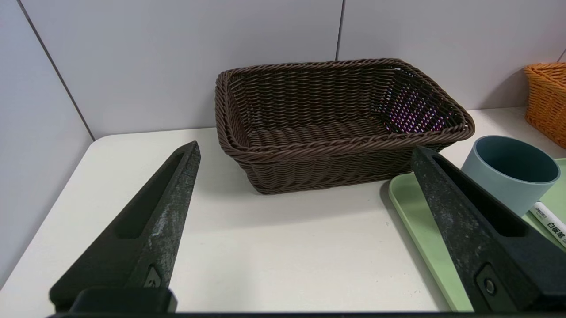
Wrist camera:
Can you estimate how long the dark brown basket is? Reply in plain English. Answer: Roughly 29.5 cm.
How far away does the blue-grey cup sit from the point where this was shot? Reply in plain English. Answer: That's 30.1 cm.
